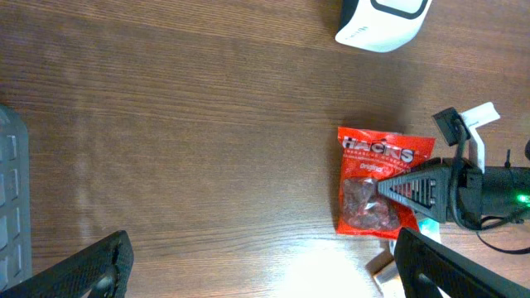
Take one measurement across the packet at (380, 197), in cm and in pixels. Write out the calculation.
Actual size ≈ 14.4 cm
Edge pixels: (376, 235), (387, 133)
Size in pixels = √((387 − 376)² + (235 − 133)²) = 103 px
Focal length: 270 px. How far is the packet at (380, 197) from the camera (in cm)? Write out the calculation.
Distance = focal length × actual size / size in pixels = 270 × 14.4 / 103 = 37.7 cm
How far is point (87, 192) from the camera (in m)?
0.310
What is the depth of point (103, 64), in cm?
30.0
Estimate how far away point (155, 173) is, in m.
0.326
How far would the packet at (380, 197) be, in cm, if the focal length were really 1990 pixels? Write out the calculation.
Distance = focal length × actual size / size in pixels = 1990 × 14.4 / 103 = 278.2 cm
